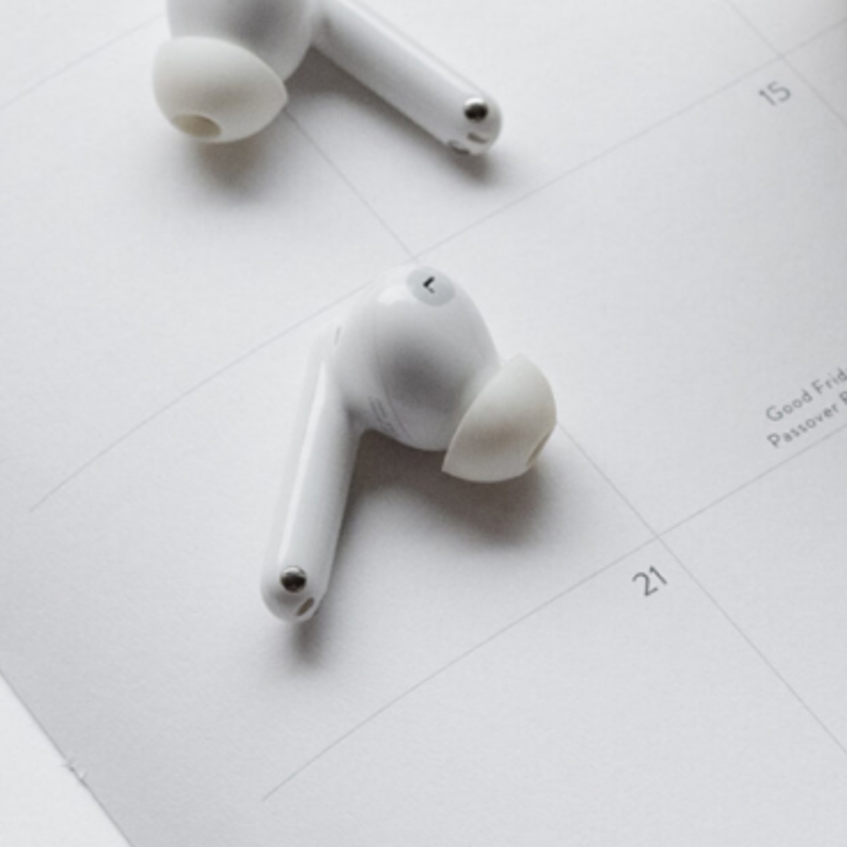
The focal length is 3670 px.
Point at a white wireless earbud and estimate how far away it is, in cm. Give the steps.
Pixel: (410, 401)
Endpoints: (264, 603), (479, 317)
Apparent size = sqrt((479 - 264)**2 + (603 - 317)**2) = 358 px
Actual size ~ 3.1 cm
Distance = focal length * actual size / apparent size = 3670 * 3.1 / 358 = 31.8 cm
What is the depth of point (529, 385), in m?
0.317
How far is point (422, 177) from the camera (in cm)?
33.7
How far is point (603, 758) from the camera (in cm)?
30.9
